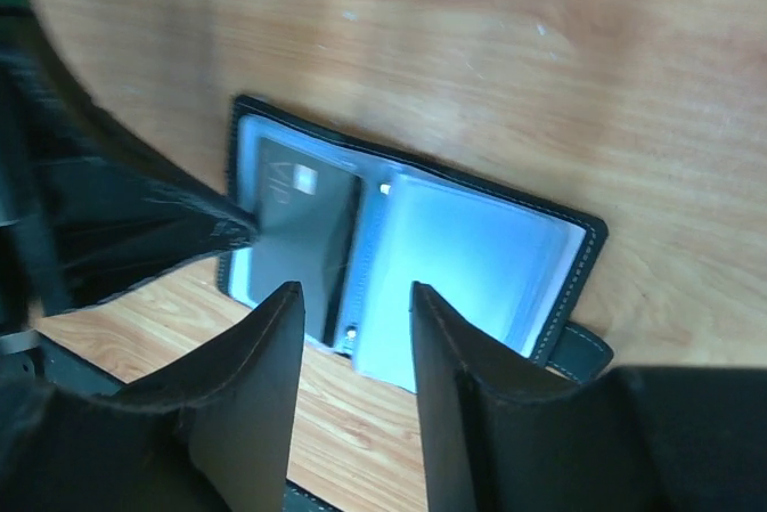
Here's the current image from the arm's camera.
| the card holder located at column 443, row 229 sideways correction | 4 centimeters to the right |
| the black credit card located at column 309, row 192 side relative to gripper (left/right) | left |
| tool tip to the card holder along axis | 4 centimeters |
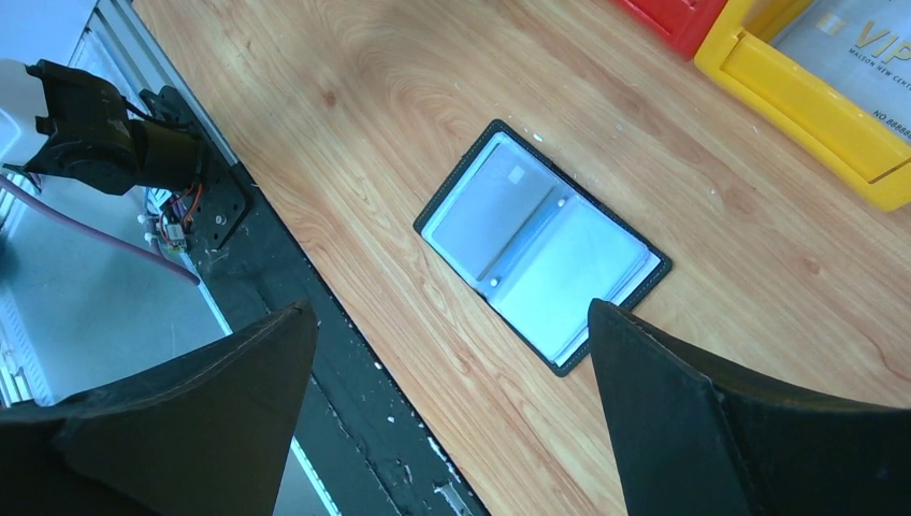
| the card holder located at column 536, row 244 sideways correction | 6 centimeters to the right |
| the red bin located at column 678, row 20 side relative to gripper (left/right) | right |
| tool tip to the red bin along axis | 17 centimeters |
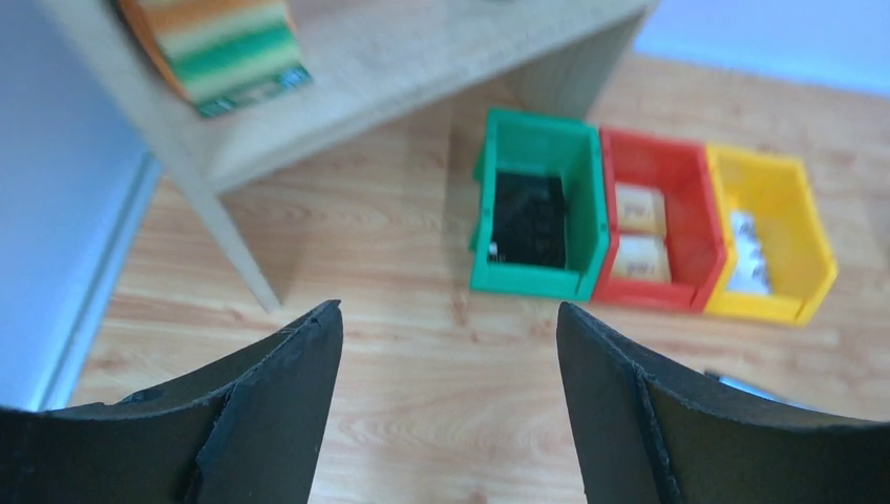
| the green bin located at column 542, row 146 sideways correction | 10 centimeters to the right |
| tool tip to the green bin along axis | 32 centimeters |
